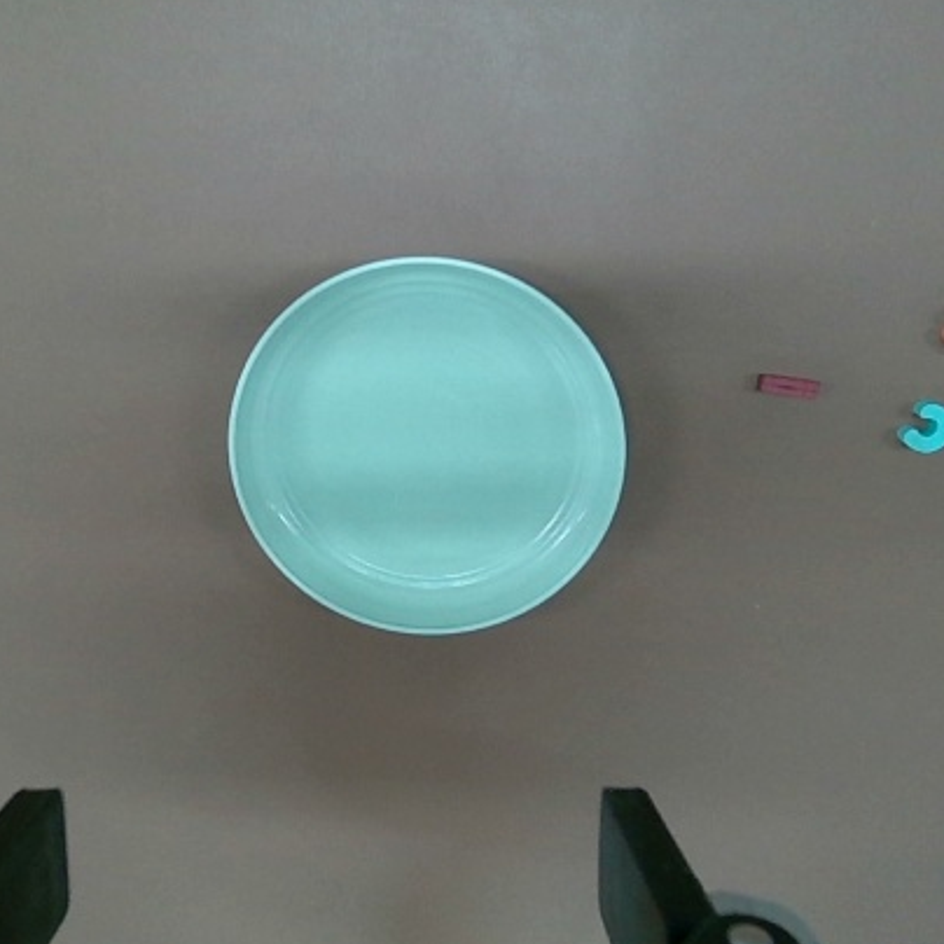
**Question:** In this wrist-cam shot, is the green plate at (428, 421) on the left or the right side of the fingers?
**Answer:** right

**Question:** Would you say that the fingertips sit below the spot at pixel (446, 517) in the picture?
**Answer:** yes

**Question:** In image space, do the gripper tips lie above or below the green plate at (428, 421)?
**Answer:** below

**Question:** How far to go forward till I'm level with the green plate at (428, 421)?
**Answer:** 30.7 cm

